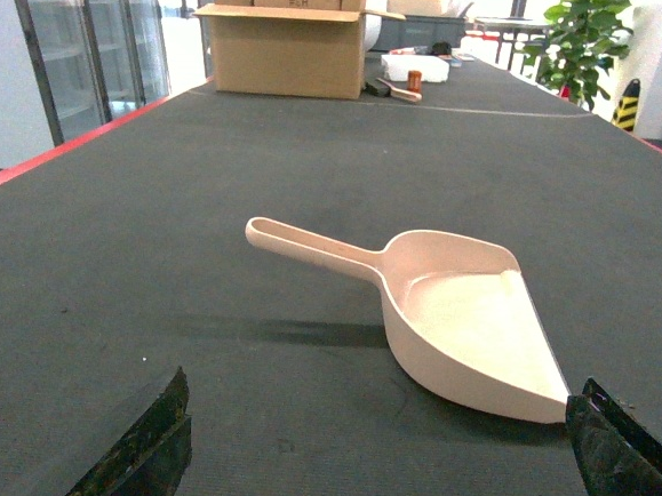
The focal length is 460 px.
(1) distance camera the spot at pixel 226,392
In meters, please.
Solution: 0.367
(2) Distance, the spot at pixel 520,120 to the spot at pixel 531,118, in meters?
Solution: 0.061
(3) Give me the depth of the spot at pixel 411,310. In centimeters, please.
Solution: 46.2
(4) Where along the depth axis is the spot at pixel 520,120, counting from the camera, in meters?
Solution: 1.294
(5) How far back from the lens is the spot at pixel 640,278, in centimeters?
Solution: 54.1
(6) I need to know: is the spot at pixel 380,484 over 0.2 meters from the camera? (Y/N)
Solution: Y.
